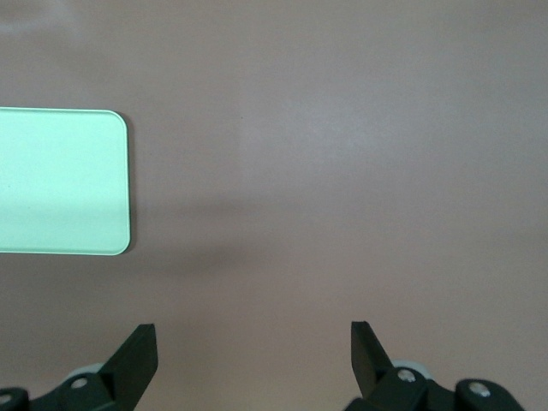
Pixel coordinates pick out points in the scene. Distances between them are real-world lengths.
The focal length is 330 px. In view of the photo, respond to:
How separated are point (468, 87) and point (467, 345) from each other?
49.3 cm

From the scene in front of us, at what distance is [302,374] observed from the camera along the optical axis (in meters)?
0.66

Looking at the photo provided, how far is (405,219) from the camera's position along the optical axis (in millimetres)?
618

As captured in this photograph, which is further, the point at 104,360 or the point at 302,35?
the point at 104,360

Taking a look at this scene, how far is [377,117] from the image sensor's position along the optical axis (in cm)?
59.3

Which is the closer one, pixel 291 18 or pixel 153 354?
pixel 153 354

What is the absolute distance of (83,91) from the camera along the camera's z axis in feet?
1.93

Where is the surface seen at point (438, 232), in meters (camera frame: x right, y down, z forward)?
(0.306, 0.048, 0.620)

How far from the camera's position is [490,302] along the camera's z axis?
0.64m

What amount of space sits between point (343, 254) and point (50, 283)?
1.874ft

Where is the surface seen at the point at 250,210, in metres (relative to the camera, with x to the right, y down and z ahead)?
(-0.048, 0.006, 0.617)

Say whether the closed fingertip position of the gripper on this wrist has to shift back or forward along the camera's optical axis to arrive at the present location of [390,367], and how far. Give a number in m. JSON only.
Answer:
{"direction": "back", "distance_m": 0.050}

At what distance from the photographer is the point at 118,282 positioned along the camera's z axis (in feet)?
2.09

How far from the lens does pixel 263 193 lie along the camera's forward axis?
0.61 meters

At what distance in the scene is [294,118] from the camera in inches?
23.39

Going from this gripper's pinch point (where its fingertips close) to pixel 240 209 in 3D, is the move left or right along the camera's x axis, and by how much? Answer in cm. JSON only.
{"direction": "left", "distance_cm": 5.6}

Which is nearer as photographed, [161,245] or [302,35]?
[302,35]

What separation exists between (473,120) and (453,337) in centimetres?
41.9

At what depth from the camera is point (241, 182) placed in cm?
61.0

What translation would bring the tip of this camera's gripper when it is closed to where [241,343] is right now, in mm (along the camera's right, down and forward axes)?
(-57, 211, 489)

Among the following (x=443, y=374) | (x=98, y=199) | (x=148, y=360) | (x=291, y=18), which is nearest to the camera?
(x=148, y=360)

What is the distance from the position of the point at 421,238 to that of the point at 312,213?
0.698 feet

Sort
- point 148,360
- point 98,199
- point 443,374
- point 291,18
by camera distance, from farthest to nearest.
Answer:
point 443,374
point 98,199
point 291,18
point 148,360

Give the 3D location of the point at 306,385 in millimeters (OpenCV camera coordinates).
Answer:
(62, 361, 664)

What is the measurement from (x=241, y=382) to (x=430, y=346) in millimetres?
383

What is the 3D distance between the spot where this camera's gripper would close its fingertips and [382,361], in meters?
0.07

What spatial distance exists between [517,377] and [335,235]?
47.2 centimetres
